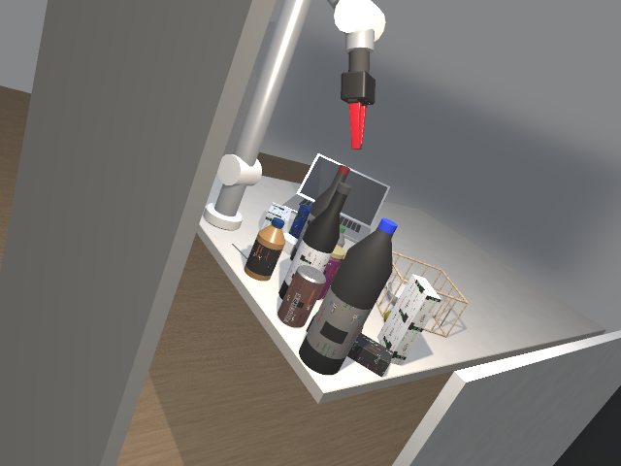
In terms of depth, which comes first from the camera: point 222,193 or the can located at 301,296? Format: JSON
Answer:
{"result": "can located at 301,296"}
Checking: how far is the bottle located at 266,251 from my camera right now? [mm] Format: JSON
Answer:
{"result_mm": 990}
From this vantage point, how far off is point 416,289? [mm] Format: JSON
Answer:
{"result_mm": 906}
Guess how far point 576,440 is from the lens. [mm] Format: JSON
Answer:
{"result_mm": 1705}
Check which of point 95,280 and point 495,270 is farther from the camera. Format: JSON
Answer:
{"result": "point 495,270"}
